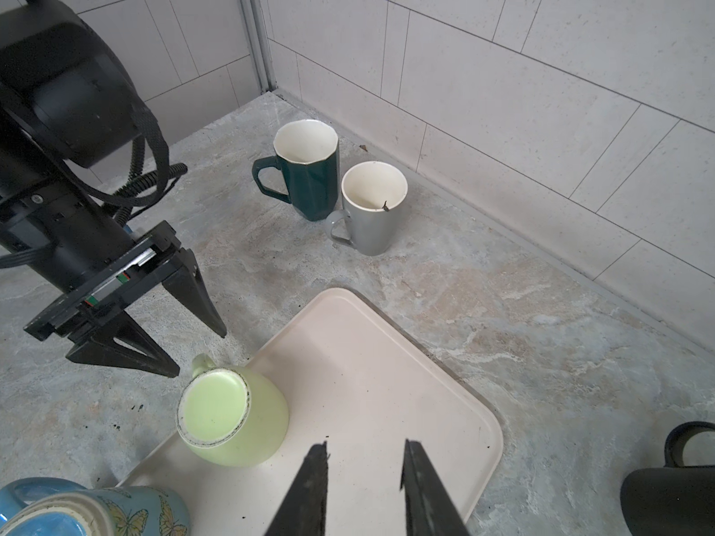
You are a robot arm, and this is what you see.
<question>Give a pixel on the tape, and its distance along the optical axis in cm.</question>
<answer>not in this picture</answer>
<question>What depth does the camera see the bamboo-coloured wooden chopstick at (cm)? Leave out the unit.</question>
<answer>not visible</answer>
